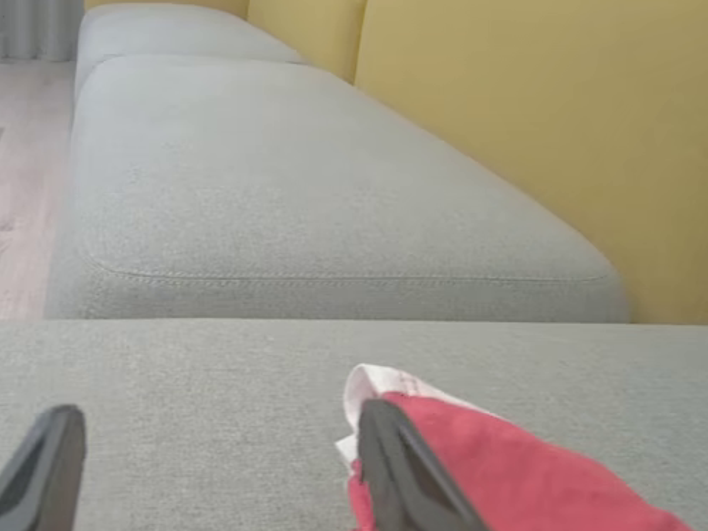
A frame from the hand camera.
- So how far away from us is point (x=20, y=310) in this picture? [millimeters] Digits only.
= 1123
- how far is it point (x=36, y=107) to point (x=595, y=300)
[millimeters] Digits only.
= 2322
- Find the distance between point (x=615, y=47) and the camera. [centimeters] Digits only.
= 86.5
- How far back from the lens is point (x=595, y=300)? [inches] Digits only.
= 28.5
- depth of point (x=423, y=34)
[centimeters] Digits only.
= 133.3
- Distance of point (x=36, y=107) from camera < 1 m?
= Nope.
